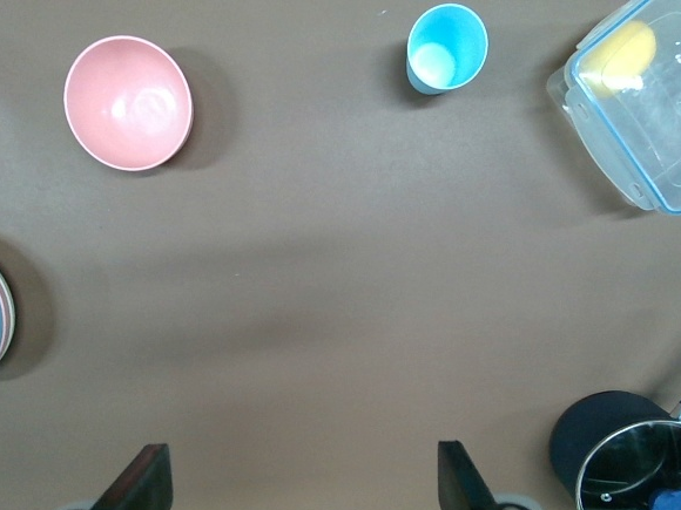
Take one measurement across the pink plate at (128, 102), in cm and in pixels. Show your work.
True size ≈ 13.8 cm
Edges: (84, 147), (172, 59)
Apparent size = √((172 - 84)² + (147 - 59)²) = 124 px
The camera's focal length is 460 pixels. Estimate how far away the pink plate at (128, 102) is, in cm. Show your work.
Distance = focal length · true size / apparent size = 460 · 13.8 / 124 = 51.2 cm
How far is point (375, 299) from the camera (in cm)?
56.3
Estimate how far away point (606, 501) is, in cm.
55.4
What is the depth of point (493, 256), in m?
0.550
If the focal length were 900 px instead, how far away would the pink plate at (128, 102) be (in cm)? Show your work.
Distance = focal length · true size / apparent size = 900 · 13.8 / 124 = 100.2 cm
